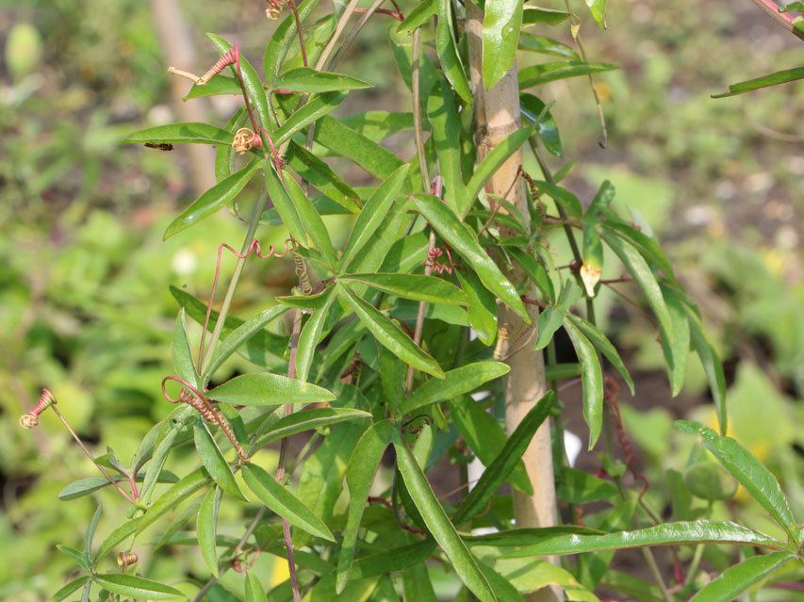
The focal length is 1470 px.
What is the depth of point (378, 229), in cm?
46.5
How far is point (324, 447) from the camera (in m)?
0.49
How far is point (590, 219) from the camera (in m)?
0.53
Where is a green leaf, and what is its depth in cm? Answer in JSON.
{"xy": [646, 540], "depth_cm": 44.7}
